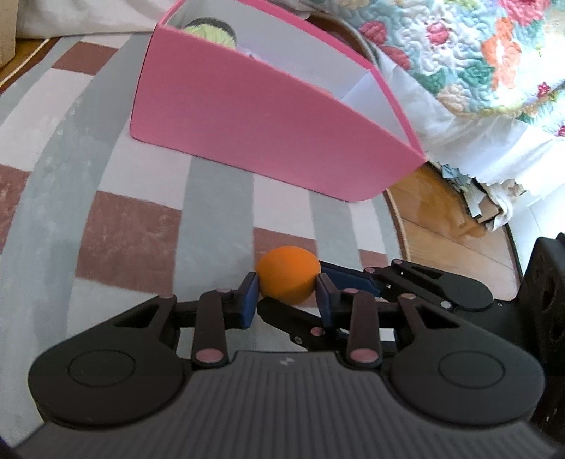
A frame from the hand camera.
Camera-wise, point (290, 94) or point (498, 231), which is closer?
Point (290, 94) is closest.
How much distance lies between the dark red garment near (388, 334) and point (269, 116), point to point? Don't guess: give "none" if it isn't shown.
none
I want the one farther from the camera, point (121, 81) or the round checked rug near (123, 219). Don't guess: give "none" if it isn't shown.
The more distant is point (121, 81).
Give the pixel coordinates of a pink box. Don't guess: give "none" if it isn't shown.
(275, 141)
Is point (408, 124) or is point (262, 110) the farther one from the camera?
My answer is point (408, 124).
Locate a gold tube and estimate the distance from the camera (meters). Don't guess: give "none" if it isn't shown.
none
